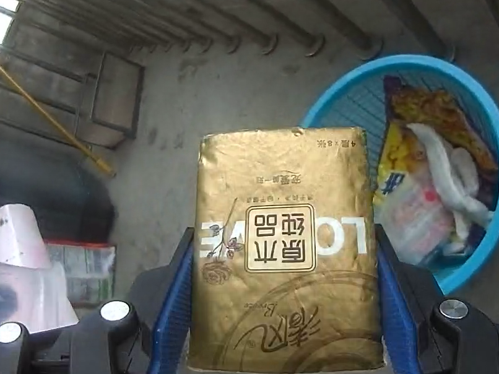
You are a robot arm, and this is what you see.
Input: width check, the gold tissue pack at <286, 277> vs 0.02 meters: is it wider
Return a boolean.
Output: True
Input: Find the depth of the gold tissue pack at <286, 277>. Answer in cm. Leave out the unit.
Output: 9.5
